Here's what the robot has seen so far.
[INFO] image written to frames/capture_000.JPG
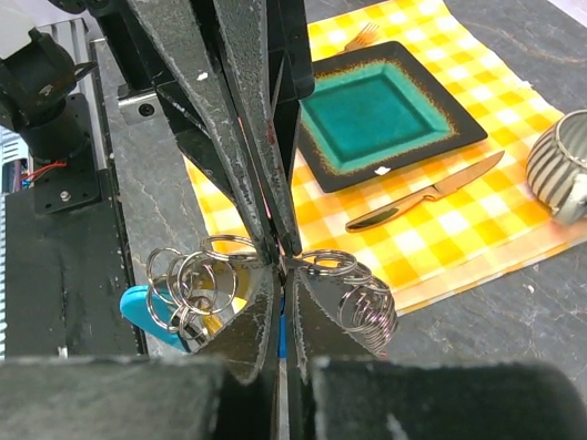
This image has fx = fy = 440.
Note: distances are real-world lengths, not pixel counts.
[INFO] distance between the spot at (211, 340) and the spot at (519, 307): 383 mm
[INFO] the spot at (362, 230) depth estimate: 442 mm
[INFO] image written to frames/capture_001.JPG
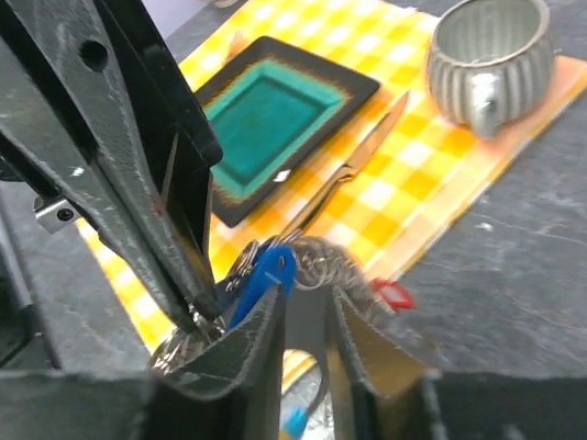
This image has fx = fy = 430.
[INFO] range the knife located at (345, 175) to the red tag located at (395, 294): 129 mm
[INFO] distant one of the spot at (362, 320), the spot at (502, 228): the spot at (502, 228)
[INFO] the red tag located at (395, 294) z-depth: 321 mm
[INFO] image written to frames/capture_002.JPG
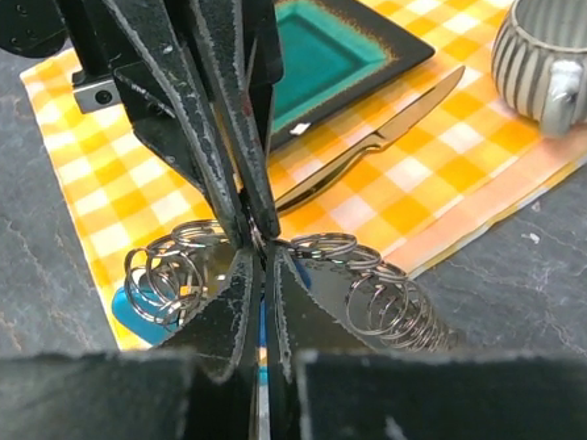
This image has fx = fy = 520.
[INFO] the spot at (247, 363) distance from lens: 73 mm
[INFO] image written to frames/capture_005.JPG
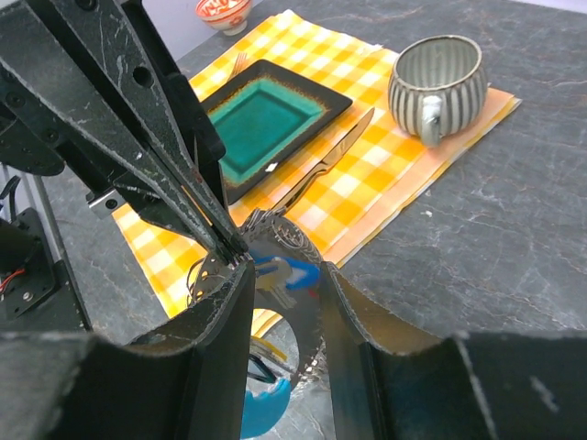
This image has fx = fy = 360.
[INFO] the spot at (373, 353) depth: 61 mm
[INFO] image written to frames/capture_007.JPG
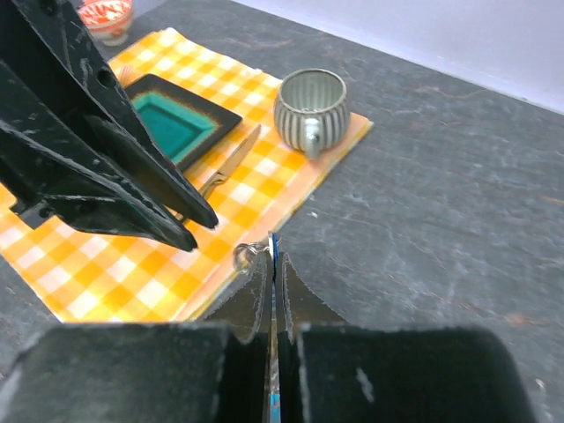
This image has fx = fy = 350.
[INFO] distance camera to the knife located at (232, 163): 463 mm
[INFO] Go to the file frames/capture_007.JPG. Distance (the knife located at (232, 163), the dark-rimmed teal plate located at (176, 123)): 117 mm
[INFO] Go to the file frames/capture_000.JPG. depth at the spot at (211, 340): 88 mm
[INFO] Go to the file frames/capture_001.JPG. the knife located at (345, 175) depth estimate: 400 mm
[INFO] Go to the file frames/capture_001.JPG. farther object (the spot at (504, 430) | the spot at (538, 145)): the spot at (538, 145)
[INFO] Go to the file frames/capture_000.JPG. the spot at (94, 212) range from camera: 472 mm
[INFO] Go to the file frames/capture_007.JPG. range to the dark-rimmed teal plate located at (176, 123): 505 mm
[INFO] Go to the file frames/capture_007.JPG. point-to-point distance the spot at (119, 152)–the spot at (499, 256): 383 mm
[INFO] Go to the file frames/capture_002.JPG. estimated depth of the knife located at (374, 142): 404 mm
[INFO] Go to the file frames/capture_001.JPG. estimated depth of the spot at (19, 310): 475 mm
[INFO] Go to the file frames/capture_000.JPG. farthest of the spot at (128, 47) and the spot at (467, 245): the spot at (467, 245)
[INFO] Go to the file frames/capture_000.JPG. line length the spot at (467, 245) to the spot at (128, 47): 367 mm
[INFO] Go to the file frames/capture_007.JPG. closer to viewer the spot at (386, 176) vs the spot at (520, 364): the spot at (520, 364)
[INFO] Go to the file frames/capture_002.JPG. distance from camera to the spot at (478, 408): 33 mm
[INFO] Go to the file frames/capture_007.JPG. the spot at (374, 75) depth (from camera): 562 mm
